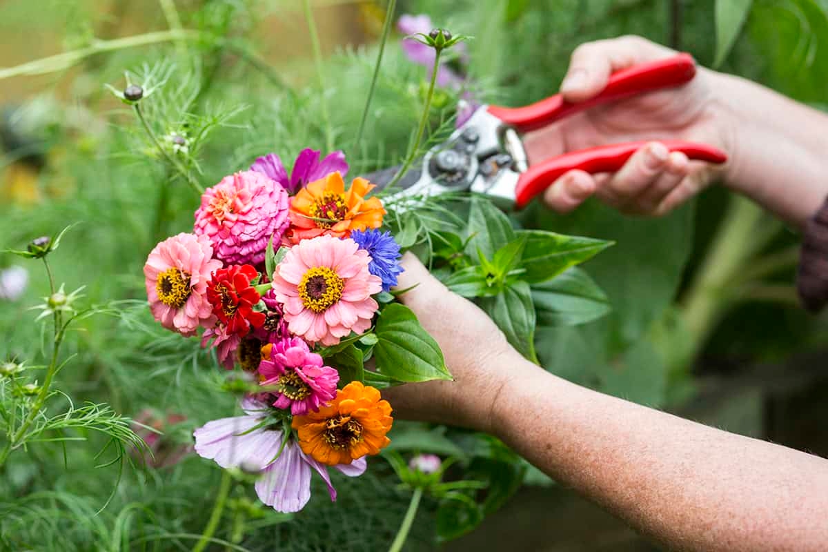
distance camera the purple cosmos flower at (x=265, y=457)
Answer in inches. 22
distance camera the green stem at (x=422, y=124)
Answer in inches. 23
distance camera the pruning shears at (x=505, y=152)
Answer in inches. 28
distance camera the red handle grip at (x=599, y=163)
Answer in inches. 29
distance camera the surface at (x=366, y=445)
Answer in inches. 22
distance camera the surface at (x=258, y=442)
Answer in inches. 22
